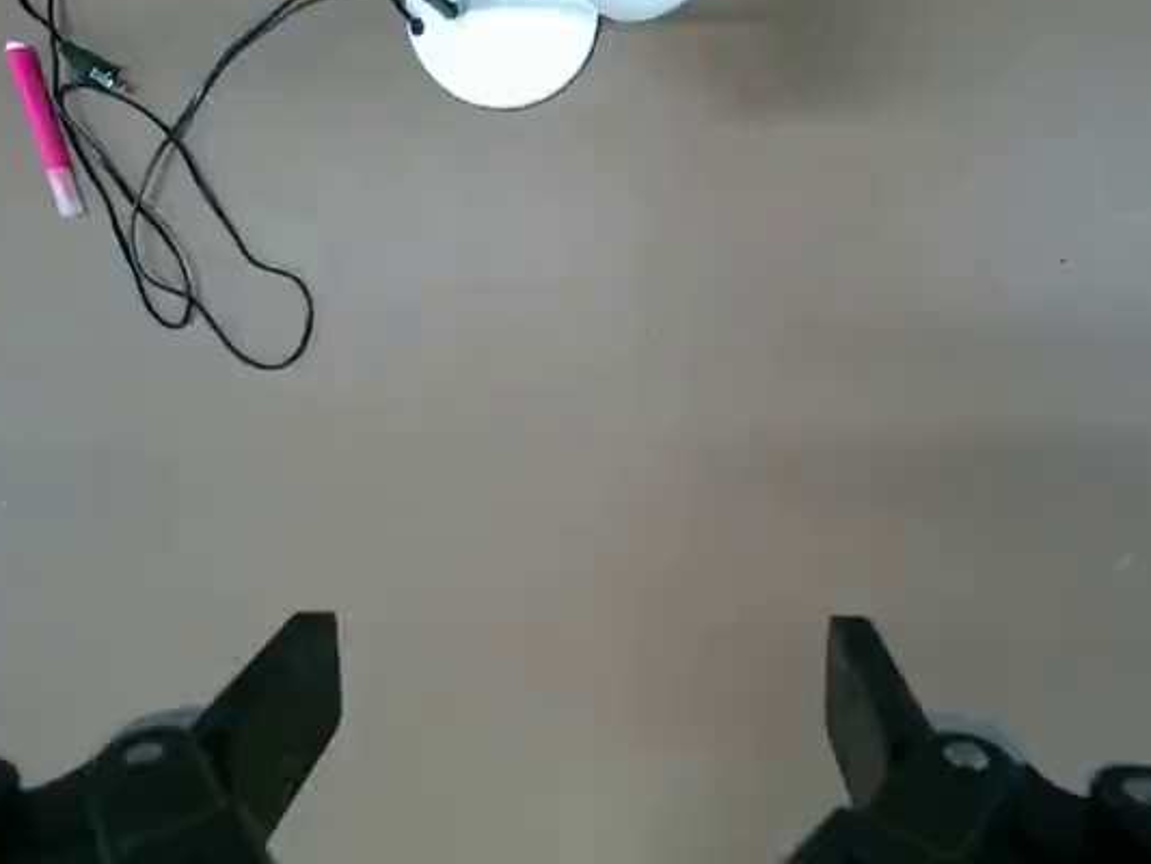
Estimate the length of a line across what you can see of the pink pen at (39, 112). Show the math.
Physical size ≈ 13.3 cm
Endpoints: (16, 42), (74, 216)
Size in pixels = √((74 − 16)² + (216 − 42)²) = 183 px
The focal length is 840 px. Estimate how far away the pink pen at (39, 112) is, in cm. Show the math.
Distance from the camera = focal length × physical size ÷ size in pixels = 840 × 13.3 ÷ 183 = 61.0 cm
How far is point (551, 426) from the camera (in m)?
0.631
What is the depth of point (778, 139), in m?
0.598
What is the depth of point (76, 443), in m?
0.661
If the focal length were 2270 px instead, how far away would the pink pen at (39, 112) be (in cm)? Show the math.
Distance from the camera = focal length × physical size ÷ size in pixels = 2270 × 13.3 ÷ 183 = 165.0 cm
